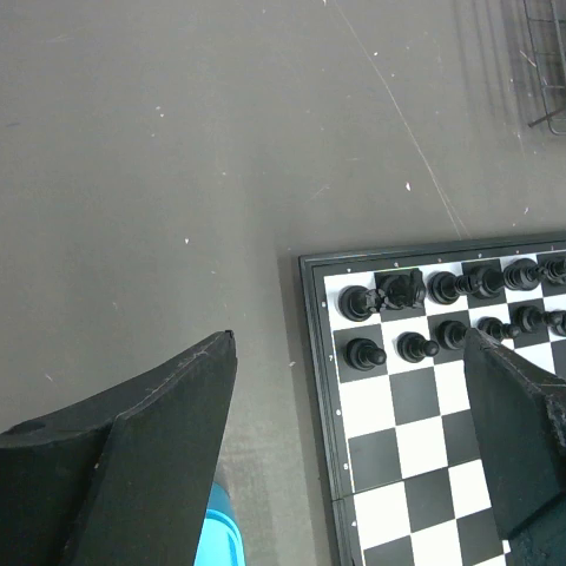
To drag the board seen at (410, 500) toward the middle of the image, which side of it do you hold, left or right?
left
For someone behind the camera facing the same way, is the pawn seen at (413, 347) on their left-hand side?
no
